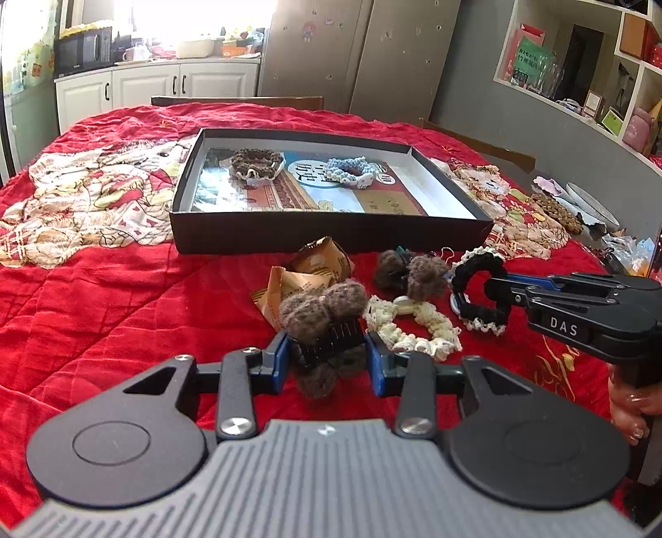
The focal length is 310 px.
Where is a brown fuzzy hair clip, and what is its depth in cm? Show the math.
Location: (401, 271)
Edges: (376, 268), (448, 282)
Size in pixels = √((448 − 376)² + (282 − 268)²) = 73 px
True size ≈ 5.8 cm
Distance = focal length × true size / size in pixels = 310 × 5.8 / 73 = 24.6 cm
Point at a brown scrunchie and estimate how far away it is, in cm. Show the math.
Location: (265, 161)
Edges: (230, 161), (280, 164)
Size in pixels = √((280 − 230)² + (164 − 161)²) = 50 px
True size ≈ 5.8 cm
Distance = focal length × true size / size in pixels = 310 × 5.8 / 50 = 36.0 cm
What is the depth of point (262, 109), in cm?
56.2
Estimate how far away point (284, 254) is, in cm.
26.0
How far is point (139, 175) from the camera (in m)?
0.316
